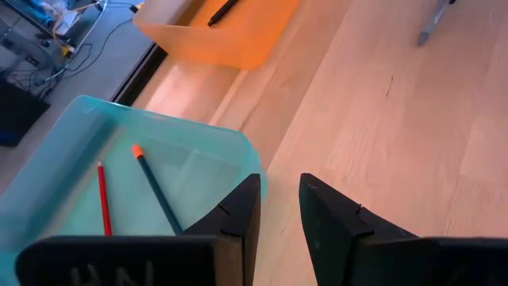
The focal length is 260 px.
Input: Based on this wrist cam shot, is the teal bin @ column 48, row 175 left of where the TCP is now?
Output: Yes.
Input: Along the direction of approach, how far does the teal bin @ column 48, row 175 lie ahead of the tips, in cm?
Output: About 17.3 centimeters.
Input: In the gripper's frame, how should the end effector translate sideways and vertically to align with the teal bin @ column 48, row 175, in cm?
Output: 25.7 centimeters left; 8.0 centimeters down.
